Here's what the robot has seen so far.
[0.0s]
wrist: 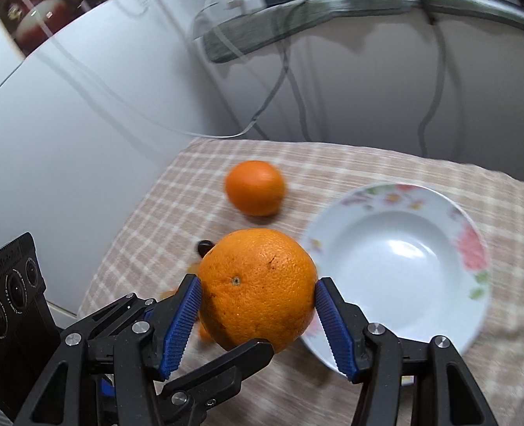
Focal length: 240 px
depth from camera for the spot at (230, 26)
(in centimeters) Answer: The estimated depth of the spot at (230, 26) from the camera is 36.4 centimetres.
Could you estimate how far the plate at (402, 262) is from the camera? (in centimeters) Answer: The scene depth at the plate at (402, 262) is 18.9 centimetres.
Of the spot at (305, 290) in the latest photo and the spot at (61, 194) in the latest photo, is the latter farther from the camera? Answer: yes
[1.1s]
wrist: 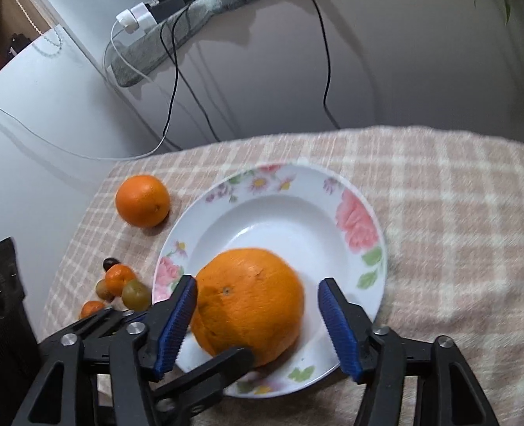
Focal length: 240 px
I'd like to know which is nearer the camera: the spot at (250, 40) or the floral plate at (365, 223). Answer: From the camera's viewpoint, the closer of the spot at (250, 40) and the floral plate at (365, 223) is the floral plate at (365, 223).
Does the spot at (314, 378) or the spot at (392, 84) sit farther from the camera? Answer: Of the spot at (314, 378) and the spot at (392, 84), the more distant from the viewpoint is the spot at (392, 84).
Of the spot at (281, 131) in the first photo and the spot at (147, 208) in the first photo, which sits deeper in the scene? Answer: Of the two, the spot at (281, 131) in the first photo and the spot at (147, 208) in the first photo, the farther is the spot at (281, 131) in the first photo.
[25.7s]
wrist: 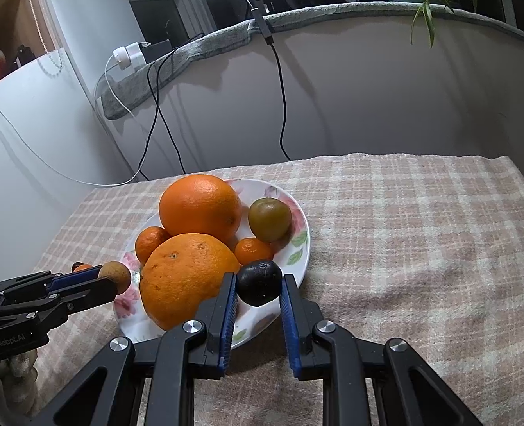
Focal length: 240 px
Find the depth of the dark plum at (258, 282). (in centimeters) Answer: The distance between the lens and the dark plum at (258, 282) is 11.2 centimetres.
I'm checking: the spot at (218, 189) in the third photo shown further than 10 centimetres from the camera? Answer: yes
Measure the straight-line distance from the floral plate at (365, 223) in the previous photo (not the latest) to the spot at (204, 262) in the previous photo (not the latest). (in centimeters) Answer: The vector from the floral plate at (365, 223) in the previous photo (not the latest) to the spot at (204, 262) in the previous photo (not the latest) has a length of 13.5 centimetres.
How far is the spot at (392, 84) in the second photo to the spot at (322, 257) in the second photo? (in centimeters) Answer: The segment joining the spot at (392, 84) in the second photo and the spot at (322, 257) in the second photo has a length of 30.9 centimetres.
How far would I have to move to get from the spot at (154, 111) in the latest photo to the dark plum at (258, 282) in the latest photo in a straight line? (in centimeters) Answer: A straight line from the spot at (154, 111) in the latest photo to the dark plum at (258, 282) in the latest photo would be 49.9 centimetres long.
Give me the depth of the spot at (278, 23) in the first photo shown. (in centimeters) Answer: From the lens, the spot at (278, 23) in the first photo shown is about 31.7 centimetres away.
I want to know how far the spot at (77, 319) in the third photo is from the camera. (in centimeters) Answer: Relative to the camera, the spot at (77, 319) in the third photo sits at a depth of 20.0 centimetres.
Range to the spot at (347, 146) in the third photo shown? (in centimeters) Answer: The estimated depth of the spot at (347, 146) in the third photo shown from the camera is 42.2 centimetres.
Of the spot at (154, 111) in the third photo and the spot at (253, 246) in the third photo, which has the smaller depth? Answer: From the camera's viewpoint, the closer of the spot at (154, 111) in the third photo and the spot at (253, 246) in the third photo is the spot at (253, 246) in the third photo.
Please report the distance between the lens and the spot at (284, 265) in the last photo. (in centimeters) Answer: Along the camera's viewing axis, the spot at (284, 265) in the last photo is 16.4 centimetres out.
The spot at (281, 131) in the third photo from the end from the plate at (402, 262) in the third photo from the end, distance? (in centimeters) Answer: The straight-line distance between the spot at (281, 131) in the third photo from the end and the plate at (402, 262) in the third photo from the end is 46.4 centimetres.
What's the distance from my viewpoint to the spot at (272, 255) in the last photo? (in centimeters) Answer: The range from the camera to the spot at (272, 255) in the last photo is 18.2 centimetres.
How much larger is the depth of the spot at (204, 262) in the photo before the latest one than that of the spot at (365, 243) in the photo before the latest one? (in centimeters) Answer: Seen from the camera, the spot at (204, 262) in the photo before the latest one lies further off than the spot at (365, 243) in the photo before the latest one by about 6.3 centimetres.
